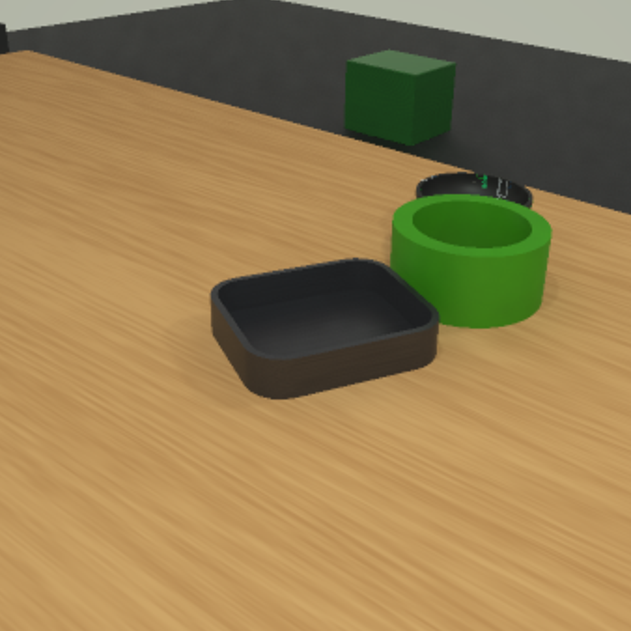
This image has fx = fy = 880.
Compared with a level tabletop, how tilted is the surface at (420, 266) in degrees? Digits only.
90

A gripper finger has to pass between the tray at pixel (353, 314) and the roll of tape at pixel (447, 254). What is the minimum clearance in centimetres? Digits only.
0.4

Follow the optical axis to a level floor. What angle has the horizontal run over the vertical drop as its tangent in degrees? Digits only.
61

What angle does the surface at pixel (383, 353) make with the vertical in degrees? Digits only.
0

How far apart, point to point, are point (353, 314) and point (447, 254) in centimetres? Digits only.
6.8

